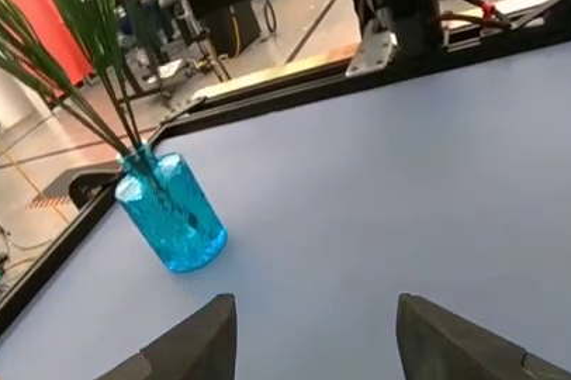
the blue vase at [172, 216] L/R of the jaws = left
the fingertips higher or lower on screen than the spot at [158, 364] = higher
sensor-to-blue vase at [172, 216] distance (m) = 0.37
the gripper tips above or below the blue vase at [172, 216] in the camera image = below
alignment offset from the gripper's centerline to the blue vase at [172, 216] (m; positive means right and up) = (-0.10, -0.06)
